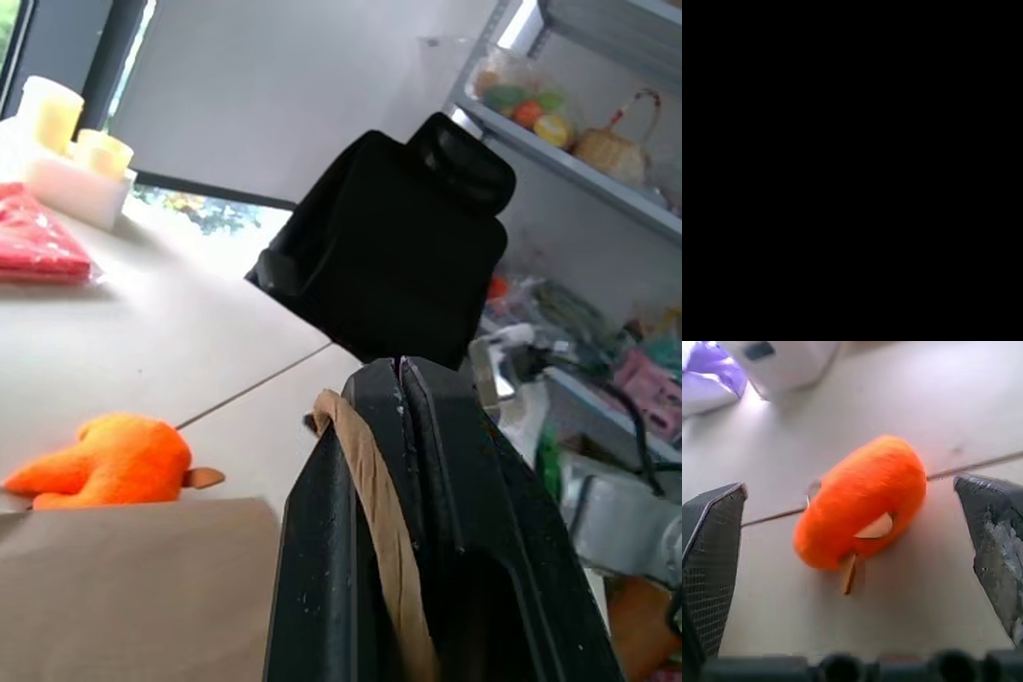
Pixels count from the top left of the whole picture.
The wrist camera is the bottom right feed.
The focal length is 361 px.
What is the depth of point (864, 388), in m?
0.315
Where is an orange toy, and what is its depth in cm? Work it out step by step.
Location: (863, 498)
Edge pixels: (808, 566), (913, 450)
Size in pixels = √((913 − 808)² + (566 − 450)²) = 156 px
Real size ≈ 8.5 cm
Depth = focal length × real size ÷ size in pixels = 361 × 8.5 ÷ 156 = 19.7 cm
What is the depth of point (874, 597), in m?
0.186
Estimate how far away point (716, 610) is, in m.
0.074
